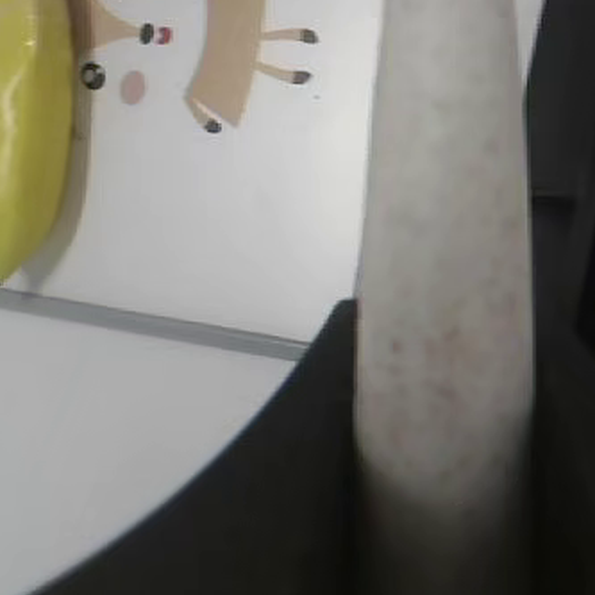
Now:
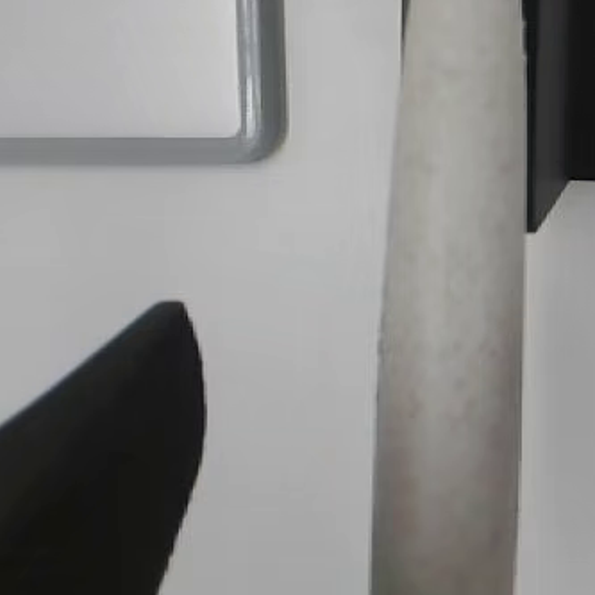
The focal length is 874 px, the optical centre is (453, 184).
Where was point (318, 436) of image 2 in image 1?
out of view
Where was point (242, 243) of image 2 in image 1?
hidden
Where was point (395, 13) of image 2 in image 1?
hidden
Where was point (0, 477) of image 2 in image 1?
on the gripper
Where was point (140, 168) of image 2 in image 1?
[257, 353]
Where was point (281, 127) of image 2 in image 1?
hidden
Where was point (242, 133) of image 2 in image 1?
hidden
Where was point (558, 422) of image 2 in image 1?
out of view
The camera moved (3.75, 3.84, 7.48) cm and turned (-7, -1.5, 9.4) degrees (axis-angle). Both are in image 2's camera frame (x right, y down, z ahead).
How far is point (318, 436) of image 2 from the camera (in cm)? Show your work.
Same point in image 1: out of view, so can't triangulate
Depth ~ 26.8 cm
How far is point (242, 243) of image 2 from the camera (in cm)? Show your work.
Same point in image 1: hidden, so can't triangulate
Depth ~ 26.5 cm
